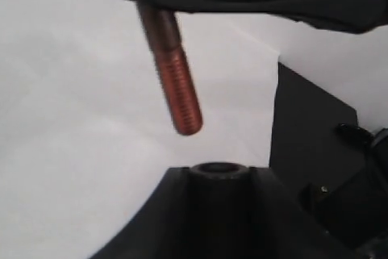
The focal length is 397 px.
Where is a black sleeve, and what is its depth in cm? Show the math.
Location: (218, 236)
Edges: (190, 230), (250, 231)
Size in pixels = √((250 - 190)² + (231 - 230)²) = 60 px
Real size ≈ 1.6 cm
Distance from the camera = focal length · real size / size in pixels = 397 · 1.6 / 60 = 10.6 cm
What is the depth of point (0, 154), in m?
0.351
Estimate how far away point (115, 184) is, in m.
0.388
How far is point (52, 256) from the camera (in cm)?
31.5
